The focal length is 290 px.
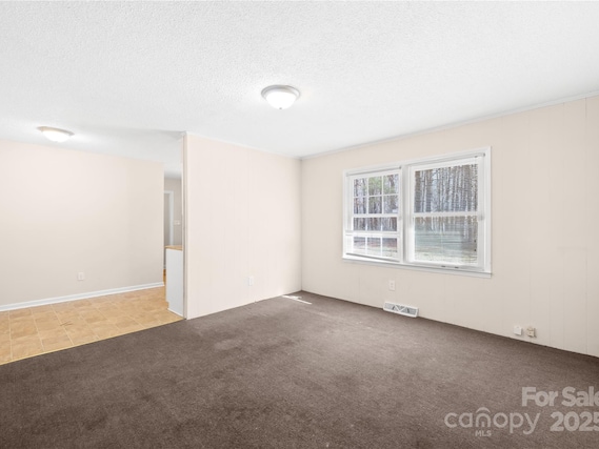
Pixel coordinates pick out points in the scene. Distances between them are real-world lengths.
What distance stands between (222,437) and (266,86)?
269 centimetres

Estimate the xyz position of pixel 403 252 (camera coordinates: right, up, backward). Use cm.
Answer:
(145, -40, -414)

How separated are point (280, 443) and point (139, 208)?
5.20 m

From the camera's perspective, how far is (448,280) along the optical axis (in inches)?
147

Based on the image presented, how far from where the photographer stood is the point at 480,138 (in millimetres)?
3492

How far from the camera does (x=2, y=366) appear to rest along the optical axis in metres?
2.57

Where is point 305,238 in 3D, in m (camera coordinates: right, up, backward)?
(0.11, -0.25, -5.48)

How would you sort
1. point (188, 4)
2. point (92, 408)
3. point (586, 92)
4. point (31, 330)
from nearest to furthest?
point (188, 4) < point (92, 408) < point (586, 92) < point (31, 330)

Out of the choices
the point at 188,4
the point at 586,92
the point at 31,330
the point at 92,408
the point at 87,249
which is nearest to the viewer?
the point at 188,4

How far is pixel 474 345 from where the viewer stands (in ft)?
10.1

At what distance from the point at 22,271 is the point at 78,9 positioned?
4475 mm

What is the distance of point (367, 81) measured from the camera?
2.58 m

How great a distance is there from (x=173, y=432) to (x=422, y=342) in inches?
98.1

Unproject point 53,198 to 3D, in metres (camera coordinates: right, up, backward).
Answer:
(-4.00, 0.43, -4.68)

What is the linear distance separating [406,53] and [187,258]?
3.38m

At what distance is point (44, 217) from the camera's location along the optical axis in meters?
4.61

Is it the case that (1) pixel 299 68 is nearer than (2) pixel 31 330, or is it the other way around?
(1) pixel 299 68

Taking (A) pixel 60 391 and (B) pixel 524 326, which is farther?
(B) pixel 524 326

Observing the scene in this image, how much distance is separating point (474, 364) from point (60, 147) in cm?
635

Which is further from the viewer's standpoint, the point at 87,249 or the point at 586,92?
the point at 87,249

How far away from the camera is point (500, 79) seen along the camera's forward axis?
2572mm

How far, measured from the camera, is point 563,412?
6.64 feet

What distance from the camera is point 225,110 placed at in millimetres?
3220
